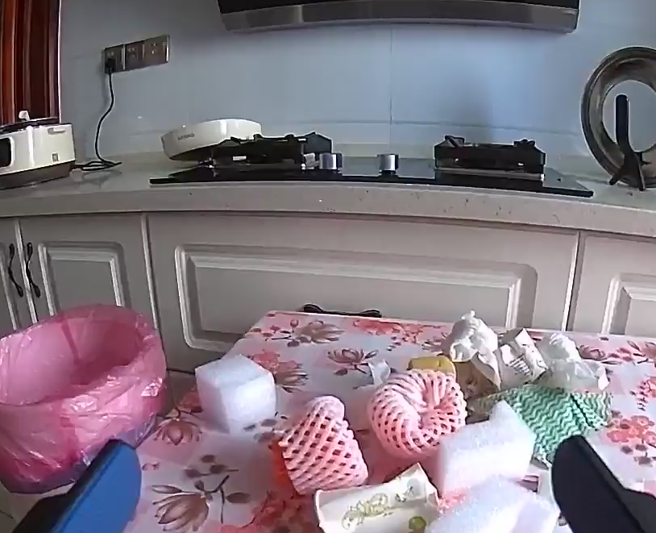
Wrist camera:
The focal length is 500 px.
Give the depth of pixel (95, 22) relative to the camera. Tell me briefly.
I'd estimate 141.2 cm.

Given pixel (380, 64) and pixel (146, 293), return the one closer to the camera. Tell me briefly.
Pixel (146, 293) is closer.

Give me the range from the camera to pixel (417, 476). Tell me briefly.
I'd estimate 34.8 cm.

